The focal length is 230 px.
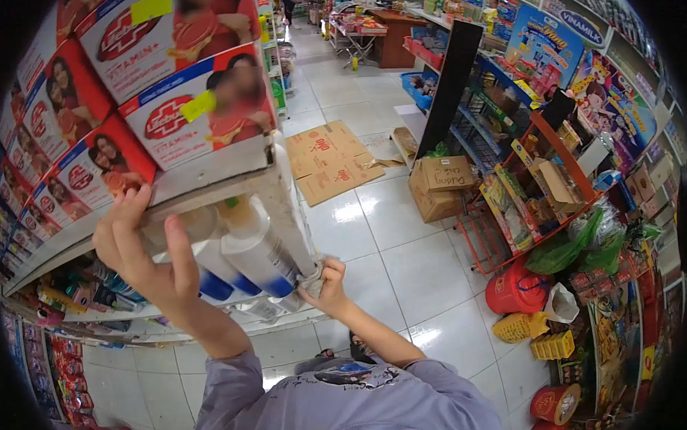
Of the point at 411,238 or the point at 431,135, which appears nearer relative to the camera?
the point at 431,135

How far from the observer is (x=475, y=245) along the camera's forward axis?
1.39 metres

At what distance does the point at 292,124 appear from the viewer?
1.96 meters

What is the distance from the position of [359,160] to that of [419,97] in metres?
0.69

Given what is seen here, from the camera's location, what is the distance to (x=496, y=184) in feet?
3.49

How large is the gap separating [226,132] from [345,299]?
33.1 cm

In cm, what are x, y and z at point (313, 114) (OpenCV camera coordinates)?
(-27.7, -93.6, 201.9)

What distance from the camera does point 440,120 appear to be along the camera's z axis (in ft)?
3.97

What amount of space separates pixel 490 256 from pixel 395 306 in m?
0.74

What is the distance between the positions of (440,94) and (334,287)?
1.16 m

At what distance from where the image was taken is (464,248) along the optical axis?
1.38 meters

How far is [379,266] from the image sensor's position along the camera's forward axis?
4.453 feet

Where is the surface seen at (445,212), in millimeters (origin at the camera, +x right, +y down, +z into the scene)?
(671, -14, 1425)

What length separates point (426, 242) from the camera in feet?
4.73

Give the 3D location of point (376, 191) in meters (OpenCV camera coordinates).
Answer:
(0.231, -0.163, 1.632)

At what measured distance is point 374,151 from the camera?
177.0 centimetres

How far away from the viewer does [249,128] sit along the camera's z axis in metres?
0.13

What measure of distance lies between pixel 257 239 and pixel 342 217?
4.269 feet

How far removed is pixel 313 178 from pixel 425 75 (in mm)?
1111
